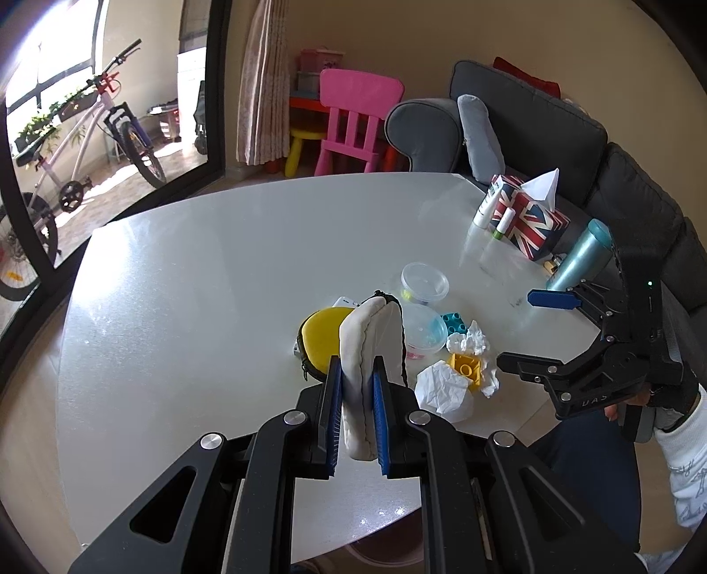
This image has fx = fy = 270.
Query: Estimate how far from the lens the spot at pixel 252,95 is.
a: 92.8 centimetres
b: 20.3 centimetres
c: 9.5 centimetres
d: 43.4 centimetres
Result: a
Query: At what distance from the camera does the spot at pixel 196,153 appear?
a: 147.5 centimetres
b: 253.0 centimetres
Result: a
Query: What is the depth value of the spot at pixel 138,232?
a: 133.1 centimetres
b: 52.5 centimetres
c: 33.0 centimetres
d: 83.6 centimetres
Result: c
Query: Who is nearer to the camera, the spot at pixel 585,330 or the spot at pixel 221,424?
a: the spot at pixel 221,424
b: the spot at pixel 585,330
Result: a
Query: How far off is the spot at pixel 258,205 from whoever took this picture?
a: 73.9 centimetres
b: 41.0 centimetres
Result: b
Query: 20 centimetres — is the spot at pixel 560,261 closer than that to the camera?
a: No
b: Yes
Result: a
